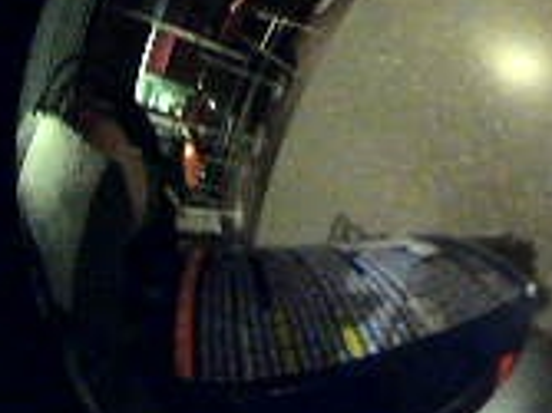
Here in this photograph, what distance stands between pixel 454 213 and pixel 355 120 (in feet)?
0.405

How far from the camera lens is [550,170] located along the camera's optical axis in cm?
6.6

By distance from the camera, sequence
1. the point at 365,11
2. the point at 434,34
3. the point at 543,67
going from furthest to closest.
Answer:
the point at 365,11 > the point at 434,34 > the point at 543,67

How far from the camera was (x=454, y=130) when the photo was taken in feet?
0.383

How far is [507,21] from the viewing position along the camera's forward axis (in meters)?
0.074

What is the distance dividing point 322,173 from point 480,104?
169mm

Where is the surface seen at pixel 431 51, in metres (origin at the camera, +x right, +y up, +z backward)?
(0.098, 0.109, -0.129)

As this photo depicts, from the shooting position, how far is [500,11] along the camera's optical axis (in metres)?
0.076

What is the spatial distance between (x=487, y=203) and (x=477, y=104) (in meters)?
0.060

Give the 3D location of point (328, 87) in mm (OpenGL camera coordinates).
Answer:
(49, 126, -251)

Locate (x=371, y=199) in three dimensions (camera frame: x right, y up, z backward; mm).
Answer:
(71, 4, -185)

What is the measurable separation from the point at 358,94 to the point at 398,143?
0.239ft

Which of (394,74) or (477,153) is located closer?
(477,153)

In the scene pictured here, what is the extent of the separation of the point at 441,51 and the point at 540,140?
3.80 inches

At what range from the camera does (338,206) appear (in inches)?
8.88

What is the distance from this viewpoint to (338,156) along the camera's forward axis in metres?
0.227

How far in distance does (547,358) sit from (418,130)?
16.4cm

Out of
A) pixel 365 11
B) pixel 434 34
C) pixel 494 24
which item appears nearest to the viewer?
pixel 494 24

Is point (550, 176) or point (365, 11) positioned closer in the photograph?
point (550, 176)

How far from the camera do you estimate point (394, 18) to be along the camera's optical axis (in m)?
0.161

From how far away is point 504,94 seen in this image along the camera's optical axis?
0.277ft

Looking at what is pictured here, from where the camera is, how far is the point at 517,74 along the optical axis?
7.5 centimetres

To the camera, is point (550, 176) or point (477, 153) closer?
point (550, 176)
